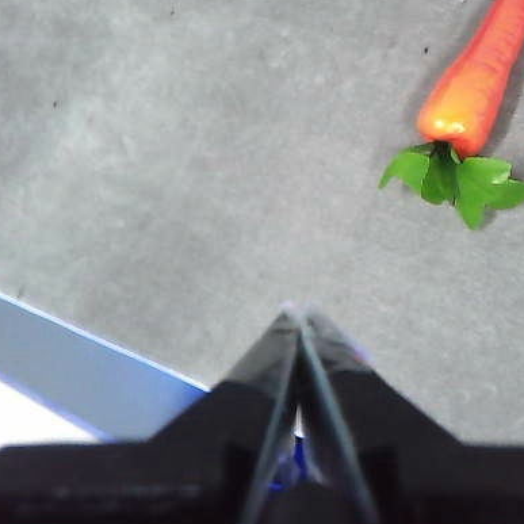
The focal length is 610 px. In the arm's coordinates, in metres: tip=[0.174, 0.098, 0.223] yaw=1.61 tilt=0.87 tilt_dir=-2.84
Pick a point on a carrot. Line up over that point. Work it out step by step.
Carrot: at (459, 113)
Spot straight below the gripper: (417, 434)
Offset right in the image ≈ 0.042 m
Offset up in the image ≈ 0.170 m
Image right, in the arm's axes = (cos(yaw), sin(yaw)) = (cos(1.61), sin(1.61)) = (-0.039, 0.999)
Image up, in the arm's axes = (-sin(yaw), cos(yaw)) = (-0.999, -0.039)
Move = offset right × image right + offset up × image up = 0.042 × (-0.039, 0.999) + 0.170 × (-0.999, -0.039) = (-0.171, 0.035) m
Goal = tip + move = (0.174, 0.098) + (-0.171, 0.035) = (0.003, 0.133) m
Length of the move = √((-0.171)² + 0.035²) = 0.175 m
Lined up already (within 0.02 m)? 0.175 ≥ 0.02, so no
